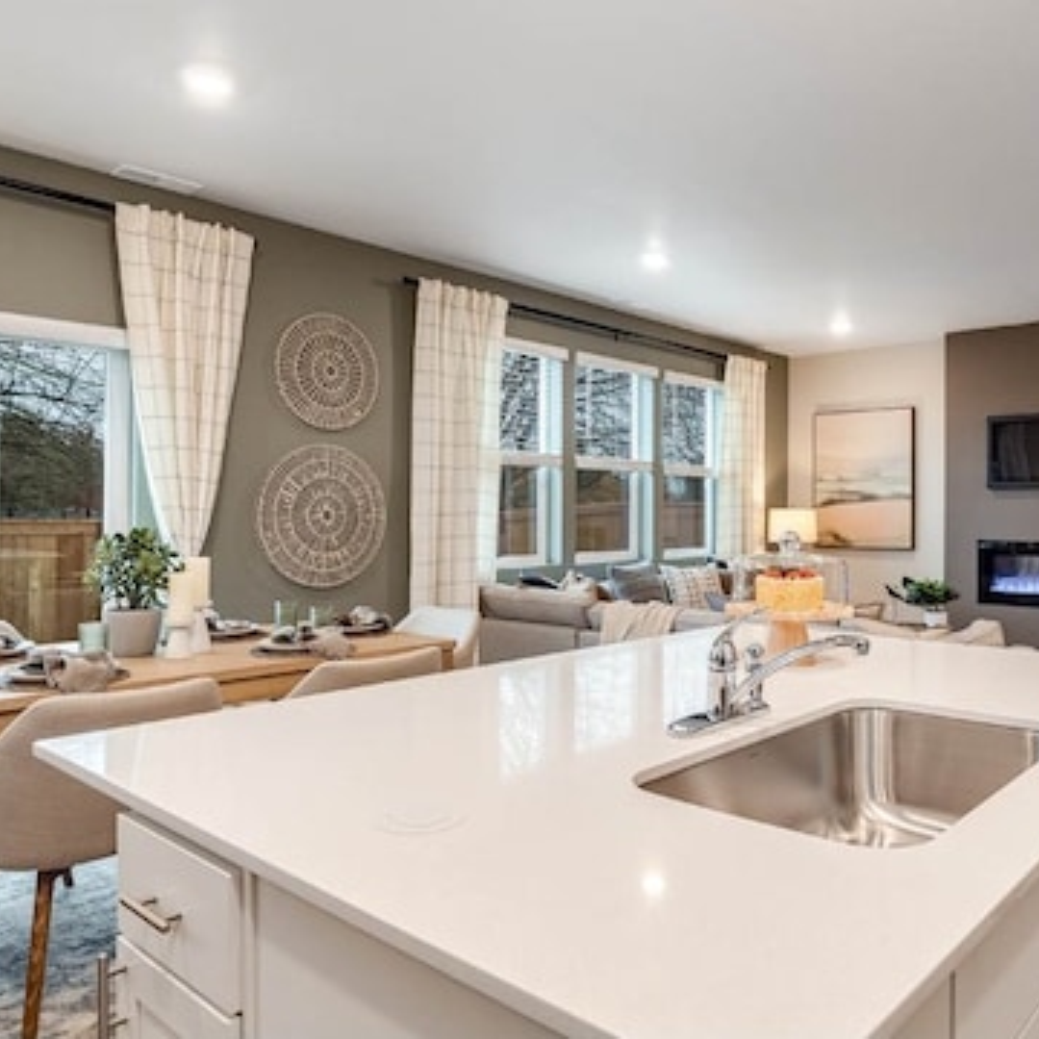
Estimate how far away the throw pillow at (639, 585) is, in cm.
612.1
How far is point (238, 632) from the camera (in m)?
3.307
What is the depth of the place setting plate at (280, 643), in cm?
299.8
